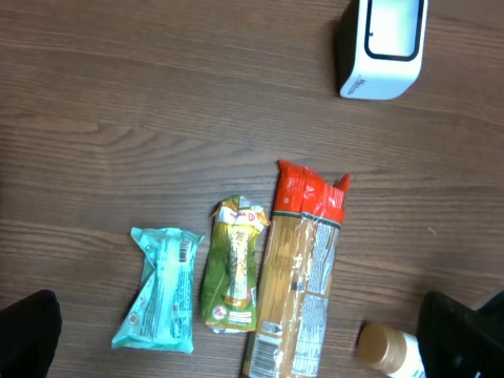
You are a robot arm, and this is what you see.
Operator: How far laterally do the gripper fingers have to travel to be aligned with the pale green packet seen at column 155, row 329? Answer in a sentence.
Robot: The lateral shift required before the jaws line up with the pale green packet is 7.7 cm to the left.
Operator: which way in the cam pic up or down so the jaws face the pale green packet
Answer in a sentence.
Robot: In my own camera frame, to point at the pale green packet I have to go down.
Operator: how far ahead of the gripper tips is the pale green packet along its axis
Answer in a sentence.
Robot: Only counting the approach direction, the pale green packet is forward of the fingertip plane by 17.2 cm.
